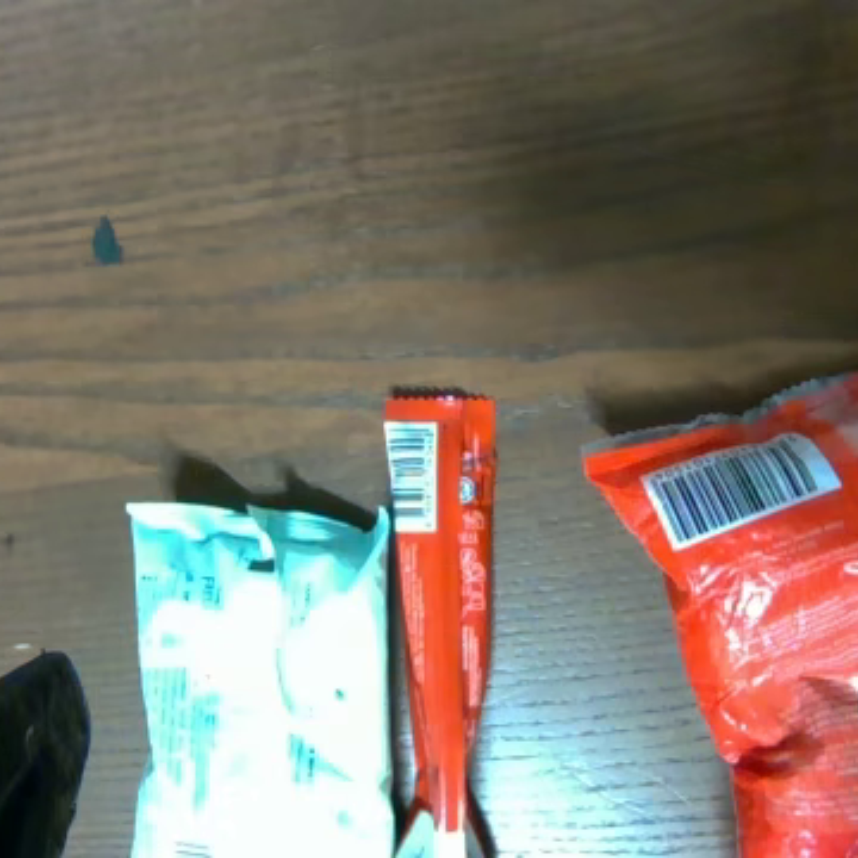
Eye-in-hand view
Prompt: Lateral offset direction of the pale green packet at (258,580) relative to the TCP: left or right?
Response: With respect to the fingers, the pale green packet at (258,580) is located on the left.

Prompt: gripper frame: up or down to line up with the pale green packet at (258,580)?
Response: To aim directly at the pale green packet at (258,580), the end effector must shift, in its own frame, down.

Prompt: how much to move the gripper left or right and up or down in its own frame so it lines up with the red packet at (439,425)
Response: In the tool frame, pointing the fingers straight at the red packet at (439,425) calls for a shift of 0.006m left and 0.024m down.

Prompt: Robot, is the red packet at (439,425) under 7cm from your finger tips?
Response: No.

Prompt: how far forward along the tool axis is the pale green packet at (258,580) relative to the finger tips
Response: The approach-axis offset between the TCP and the pale green packet at (258,580) is 0.109m.

